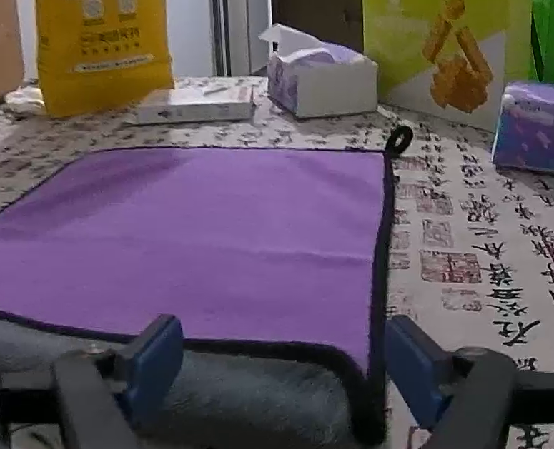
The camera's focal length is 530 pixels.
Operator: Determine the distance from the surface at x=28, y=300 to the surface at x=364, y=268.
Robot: Approx. 185 mm.
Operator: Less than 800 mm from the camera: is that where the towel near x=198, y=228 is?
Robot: Yes.
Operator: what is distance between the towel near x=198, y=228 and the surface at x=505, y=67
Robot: Approx. 351 mm.
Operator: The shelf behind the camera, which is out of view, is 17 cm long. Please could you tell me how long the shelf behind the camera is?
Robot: 17 cm
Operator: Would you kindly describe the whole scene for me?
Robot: A purple cloth with black edging lies on a table covered in a pale cloth printed with dark Chinese characters and reddish seal marks. Behind it are a yellow bag, a flat white box, an open pack of tissues and a green package showing golden fried food. The two jaws of a gripper reach in from the bottom of the view.
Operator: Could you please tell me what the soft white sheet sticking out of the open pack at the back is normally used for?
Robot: Wiping hands, faces or spills
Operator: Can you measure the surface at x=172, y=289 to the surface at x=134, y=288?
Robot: Approx. 21 mm.
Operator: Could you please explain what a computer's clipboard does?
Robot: It temporarily holds copied or cut content so that it can be pasted elsewhere.
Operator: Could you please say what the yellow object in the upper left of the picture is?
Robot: A yellow bag with printing
